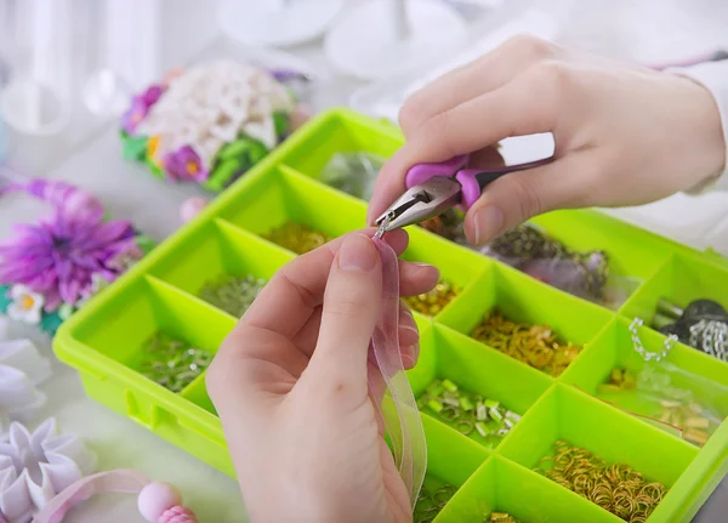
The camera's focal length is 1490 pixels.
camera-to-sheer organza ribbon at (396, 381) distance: 59.2 centimetres
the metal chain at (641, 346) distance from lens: 66.4 centimetres
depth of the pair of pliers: 63.0 centimetres
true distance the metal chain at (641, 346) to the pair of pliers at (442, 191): 11.8 centimetres
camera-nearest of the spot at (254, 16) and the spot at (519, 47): the spot at (519, 47)
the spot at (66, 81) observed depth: 93.3 centimetres
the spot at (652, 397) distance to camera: 66.7 centimetres
